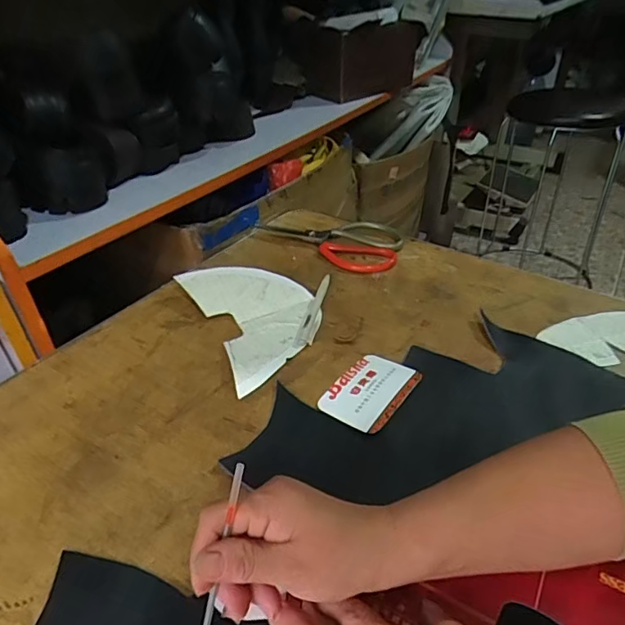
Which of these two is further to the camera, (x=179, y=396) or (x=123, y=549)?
(x=179, y=396)

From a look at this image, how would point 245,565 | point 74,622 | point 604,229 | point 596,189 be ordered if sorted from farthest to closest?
point 596,189
point 604,229
point 74,622
point 245,565

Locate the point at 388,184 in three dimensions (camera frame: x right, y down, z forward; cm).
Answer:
(16.8, -28.0, 109.0)

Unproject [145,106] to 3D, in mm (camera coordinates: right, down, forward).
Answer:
(-213, -262, 633)

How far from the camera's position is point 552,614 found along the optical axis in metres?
0.298

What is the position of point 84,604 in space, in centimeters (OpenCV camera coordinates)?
(-14.2, 18.2, 31.1)

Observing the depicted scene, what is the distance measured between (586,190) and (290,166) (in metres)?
1.852

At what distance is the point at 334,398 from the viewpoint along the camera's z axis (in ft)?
1.437

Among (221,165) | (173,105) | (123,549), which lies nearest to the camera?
(123,549)

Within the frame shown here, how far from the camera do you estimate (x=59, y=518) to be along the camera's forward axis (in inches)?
14.09

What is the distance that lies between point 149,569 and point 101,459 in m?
0.107

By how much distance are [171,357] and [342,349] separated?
0.561 feet

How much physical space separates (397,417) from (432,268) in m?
0.255

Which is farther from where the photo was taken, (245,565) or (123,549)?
(123,549)

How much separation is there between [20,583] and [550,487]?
13.20 inches

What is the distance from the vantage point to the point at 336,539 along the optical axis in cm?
25.9

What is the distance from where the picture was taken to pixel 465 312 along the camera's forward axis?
21.55 inches

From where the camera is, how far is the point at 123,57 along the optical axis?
1.928 ft

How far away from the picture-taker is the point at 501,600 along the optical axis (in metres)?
0.306

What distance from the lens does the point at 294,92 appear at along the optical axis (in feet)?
3.031

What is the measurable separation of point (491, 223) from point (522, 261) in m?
0.187

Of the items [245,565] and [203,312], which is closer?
[245,565]

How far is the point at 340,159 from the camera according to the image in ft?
2.926
